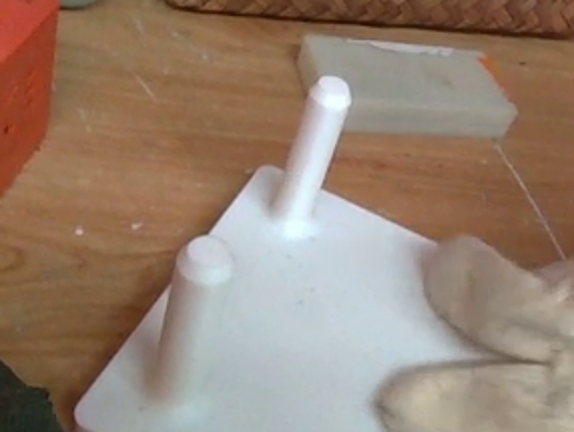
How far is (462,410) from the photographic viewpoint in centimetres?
23.2

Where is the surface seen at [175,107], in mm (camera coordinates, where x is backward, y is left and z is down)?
(-333, 45, -45)

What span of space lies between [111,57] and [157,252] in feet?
0.351

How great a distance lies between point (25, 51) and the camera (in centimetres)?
25.2

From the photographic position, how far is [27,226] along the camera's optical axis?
0.276 metres

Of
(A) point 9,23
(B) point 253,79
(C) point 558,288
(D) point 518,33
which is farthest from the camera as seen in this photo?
(D) point 518,33

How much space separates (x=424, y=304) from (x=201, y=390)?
0.082m

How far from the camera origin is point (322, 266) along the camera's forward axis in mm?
271

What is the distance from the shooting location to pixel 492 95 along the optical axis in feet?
1.186

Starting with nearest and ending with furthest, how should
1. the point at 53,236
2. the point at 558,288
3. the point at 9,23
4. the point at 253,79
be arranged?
the point at 558,288 → the point at 9,23 → the point at 53,236 → the point at 253,79

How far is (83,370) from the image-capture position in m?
0.245

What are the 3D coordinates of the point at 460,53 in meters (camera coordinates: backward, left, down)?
(-0.380, -0.087, -0.081)

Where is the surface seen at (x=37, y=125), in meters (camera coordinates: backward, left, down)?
(-0.289, 0.085, -0.032)

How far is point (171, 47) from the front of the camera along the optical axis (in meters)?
0.360

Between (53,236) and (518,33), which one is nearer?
(53,236)

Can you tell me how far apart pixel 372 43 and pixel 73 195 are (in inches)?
6.11

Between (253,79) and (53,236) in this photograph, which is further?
(253,79)

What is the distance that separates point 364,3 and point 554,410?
238 mm

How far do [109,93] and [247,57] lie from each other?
7.0cm

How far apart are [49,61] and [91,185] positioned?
4.6 cm

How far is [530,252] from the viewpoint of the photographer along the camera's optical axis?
0.321 meters

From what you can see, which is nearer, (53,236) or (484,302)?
(484,302)

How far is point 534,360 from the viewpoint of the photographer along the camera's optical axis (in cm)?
23.0
